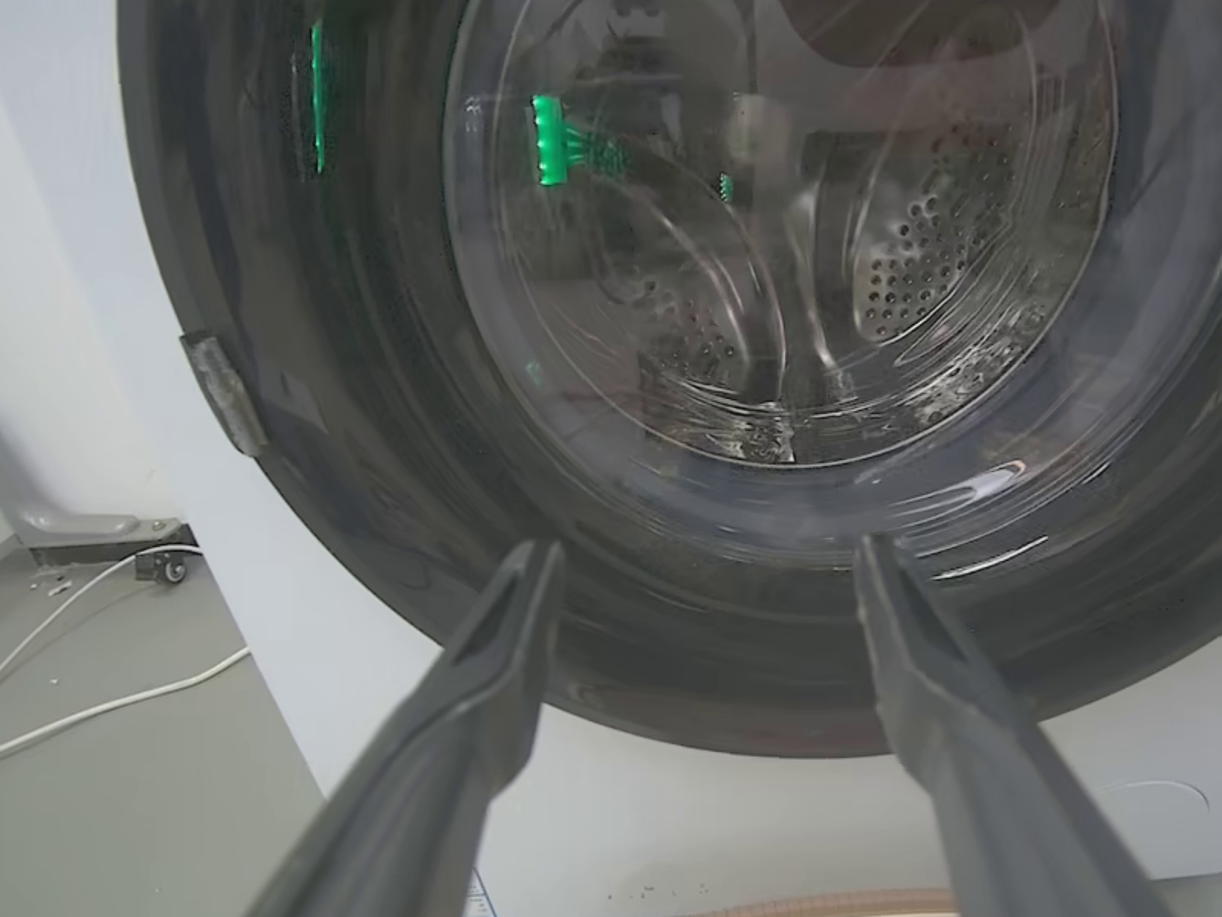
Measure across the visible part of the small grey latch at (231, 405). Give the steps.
True size ~ 4.7 cm
Edges: (197, 335), (257, 456)
Apparent size = sqrt((257 - 197)**2 + (456 - 335)**2) = 135 px
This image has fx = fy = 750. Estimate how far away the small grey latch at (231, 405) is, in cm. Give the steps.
Distance = focal length * true size / apparent size = 750 * 4.7 / 135 = 26.1 cm
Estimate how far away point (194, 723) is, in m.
0.758
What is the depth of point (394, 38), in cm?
23.8
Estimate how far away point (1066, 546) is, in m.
0.339
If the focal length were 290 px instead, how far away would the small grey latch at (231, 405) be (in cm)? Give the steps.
Distance = focal length * true size / apparent size = 290 * 4.7 / 135 = 10.1 cm
